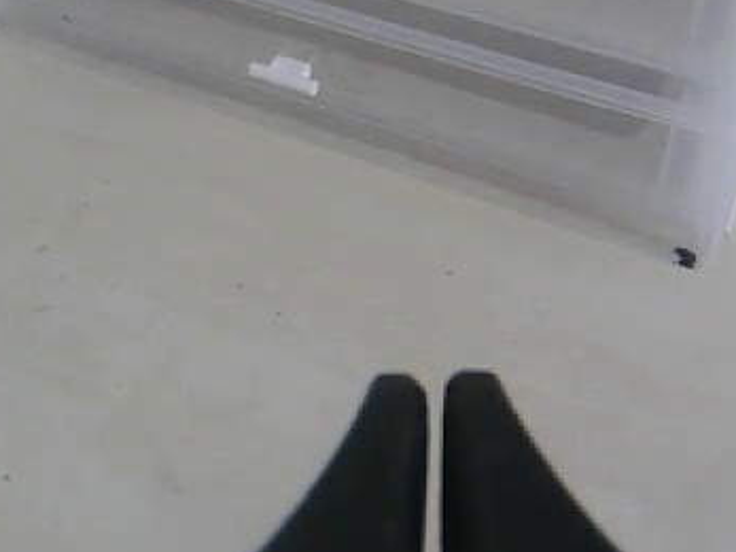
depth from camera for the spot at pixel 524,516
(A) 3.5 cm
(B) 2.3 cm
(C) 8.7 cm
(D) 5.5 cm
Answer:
C
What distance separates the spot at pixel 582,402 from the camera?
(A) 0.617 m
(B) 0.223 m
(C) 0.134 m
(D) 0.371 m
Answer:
D
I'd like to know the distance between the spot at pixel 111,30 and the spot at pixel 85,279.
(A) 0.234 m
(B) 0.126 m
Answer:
B
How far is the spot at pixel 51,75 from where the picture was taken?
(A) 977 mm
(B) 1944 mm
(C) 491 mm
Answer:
C
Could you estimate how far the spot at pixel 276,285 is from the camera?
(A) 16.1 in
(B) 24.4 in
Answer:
A
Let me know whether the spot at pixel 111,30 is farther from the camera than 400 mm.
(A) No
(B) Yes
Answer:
B
